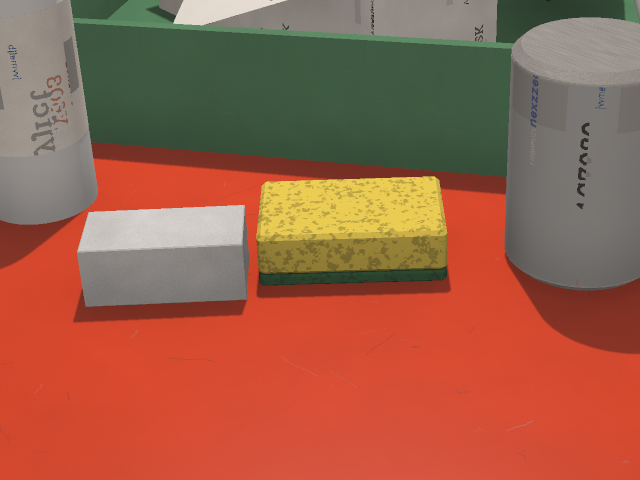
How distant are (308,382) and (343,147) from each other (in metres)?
0.21

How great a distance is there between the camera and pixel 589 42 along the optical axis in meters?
0.57

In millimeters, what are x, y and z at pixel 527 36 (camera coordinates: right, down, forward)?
(95, -93, 575)

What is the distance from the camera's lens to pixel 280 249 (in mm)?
596

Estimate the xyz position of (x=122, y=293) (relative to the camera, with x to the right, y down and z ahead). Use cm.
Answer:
(-9.3, 2.5, 59.3)

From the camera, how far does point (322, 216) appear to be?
608 mm

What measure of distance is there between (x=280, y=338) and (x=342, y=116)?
0.18m

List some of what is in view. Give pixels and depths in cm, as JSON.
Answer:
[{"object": "can", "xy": [575, 154], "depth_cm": 55.4}, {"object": "sponge", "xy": [351, 231], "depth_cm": 59.4}]

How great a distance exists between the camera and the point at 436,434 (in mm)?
506

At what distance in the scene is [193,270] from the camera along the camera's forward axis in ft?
1.93

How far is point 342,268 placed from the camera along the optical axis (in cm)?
60.1

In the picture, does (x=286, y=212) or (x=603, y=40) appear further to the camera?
(x=286, y=212)

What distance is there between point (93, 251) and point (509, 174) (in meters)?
0.20

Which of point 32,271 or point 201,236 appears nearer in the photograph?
point 201,236

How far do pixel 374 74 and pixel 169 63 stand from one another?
0.12m

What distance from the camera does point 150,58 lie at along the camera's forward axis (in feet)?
2.34

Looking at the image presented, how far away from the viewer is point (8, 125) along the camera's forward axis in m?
0.64

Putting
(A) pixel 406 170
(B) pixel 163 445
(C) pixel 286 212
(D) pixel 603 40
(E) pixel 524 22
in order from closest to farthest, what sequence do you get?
1. (B) pixel 163 445
2. (D) pixel 603 40
3. (C) pixel 286 212
4. (A) pixel 406 170
5. (E) pixel 524 22
